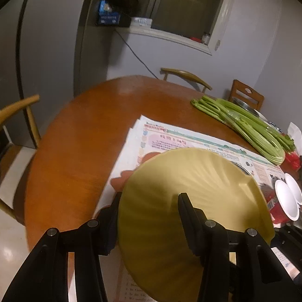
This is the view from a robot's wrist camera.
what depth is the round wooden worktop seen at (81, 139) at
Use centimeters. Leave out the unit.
25.0
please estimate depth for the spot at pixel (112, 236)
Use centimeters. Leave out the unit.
7.2
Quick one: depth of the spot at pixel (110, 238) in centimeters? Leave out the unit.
6.7
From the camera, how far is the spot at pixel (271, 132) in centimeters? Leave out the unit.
41.9
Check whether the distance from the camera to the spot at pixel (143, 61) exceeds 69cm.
Yes
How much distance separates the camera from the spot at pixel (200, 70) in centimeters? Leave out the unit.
116.7
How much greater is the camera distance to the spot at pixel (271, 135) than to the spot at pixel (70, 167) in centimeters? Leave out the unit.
16.6
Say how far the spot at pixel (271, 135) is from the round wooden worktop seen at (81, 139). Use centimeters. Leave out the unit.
56.4
